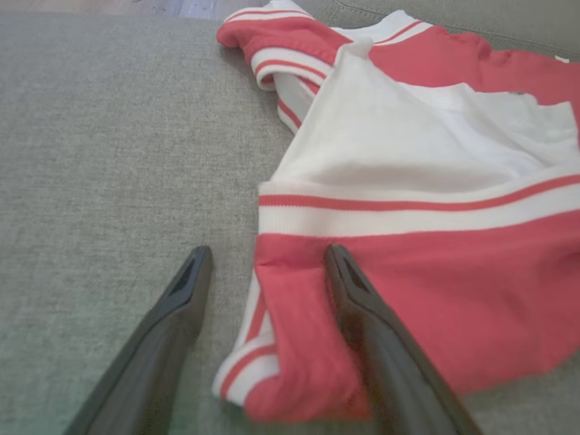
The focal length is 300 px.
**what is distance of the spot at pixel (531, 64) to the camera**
~0.240 m

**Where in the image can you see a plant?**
I can't tell, because I don't see any plant.

